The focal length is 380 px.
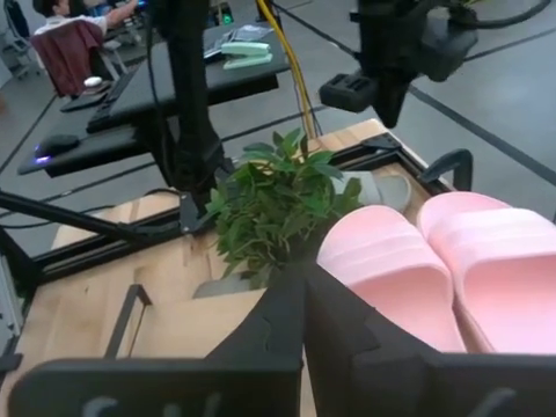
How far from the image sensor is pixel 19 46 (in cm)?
597.4

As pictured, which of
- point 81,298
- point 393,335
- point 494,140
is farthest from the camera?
point 494,140

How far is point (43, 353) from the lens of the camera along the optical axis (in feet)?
1.857

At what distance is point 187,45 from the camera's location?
48.3 cm

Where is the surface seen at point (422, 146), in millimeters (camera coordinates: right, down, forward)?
(861, -371, 2263)

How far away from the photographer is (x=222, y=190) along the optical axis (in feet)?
1.648

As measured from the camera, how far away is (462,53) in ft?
1.218

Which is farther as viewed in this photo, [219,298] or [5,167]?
[5,167]

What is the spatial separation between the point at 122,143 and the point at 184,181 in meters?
0.441

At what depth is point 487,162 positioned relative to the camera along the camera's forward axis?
2.010m

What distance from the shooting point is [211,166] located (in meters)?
0.628

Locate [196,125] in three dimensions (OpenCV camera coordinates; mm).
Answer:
(-125, -127, 571)

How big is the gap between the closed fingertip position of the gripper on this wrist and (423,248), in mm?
205

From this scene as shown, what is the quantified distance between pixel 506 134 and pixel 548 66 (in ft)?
2.973

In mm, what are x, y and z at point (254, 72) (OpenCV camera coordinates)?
(-57, -323, 891)

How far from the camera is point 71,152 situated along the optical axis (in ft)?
3.257

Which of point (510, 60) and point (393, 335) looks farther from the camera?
point (510, 60)

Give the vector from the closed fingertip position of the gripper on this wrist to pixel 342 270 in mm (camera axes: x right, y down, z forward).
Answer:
(41, 28, 178)

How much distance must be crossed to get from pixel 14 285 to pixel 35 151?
515 mm

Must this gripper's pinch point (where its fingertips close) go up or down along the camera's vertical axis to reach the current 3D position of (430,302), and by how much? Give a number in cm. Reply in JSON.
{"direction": "down", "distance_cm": 5.0}

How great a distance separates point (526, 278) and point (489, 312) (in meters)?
0.034

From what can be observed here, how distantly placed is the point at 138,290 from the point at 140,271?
0.307 meters

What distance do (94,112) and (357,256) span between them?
1146mm

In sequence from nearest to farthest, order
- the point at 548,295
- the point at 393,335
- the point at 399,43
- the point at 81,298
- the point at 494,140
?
1. the point at 393,335
2. the point at 548,295
3. the point at 399,43
4. the point at 81,298
5. the point at 494,140

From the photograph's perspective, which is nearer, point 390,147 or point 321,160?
point 321,160

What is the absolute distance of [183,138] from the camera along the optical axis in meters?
0.586

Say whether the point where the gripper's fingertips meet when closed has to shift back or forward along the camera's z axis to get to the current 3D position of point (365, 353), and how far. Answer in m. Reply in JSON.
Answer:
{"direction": "back", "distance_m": 0.050}
